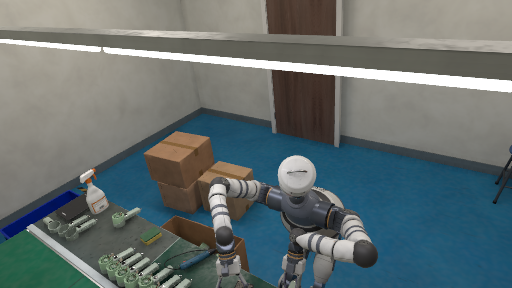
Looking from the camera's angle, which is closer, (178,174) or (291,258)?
(291,258)

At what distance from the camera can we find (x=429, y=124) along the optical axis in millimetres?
3199

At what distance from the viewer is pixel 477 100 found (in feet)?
9.418

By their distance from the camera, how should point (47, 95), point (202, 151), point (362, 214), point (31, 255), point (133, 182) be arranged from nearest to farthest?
point (31, 255) < point (362, 214) < point (202, 151) < point (47, 95) < point (133, 182)

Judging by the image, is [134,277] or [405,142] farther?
[405,142]

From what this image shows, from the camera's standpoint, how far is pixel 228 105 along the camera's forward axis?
4.670 metres

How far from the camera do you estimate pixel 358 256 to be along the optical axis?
108.9cm

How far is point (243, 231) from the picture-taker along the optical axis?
2.768 m

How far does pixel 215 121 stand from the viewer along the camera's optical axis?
4.750m

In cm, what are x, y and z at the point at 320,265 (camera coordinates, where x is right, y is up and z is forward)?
(33.6, -63.3, 171.0)

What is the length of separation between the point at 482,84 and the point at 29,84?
11.777 ft

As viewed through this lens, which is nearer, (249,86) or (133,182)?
(133,182)

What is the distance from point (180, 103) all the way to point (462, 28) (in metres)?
3.410

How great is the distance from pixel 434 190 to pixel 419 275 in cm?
100.6

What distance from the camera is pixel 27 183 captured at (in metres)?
3.228

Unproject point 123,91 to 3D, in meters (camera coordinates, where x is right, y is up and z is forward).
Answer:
(-1.566, 0.620, 3.881)

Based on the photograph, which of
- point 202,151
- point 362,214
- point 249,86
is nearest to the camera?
point 362,214

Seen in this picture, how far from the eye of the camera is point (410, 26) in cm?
290.2

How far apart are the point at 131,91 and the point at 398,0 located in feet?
9.924

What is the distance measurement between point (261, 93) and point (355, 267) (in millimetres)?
2507

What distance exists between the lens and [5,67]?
2.888 meters

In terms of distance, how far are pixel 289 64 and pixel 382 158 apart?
3.124 m

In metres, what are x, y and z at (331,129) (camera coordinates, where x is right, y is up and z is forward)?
(0.859, 0.165, 3.737)
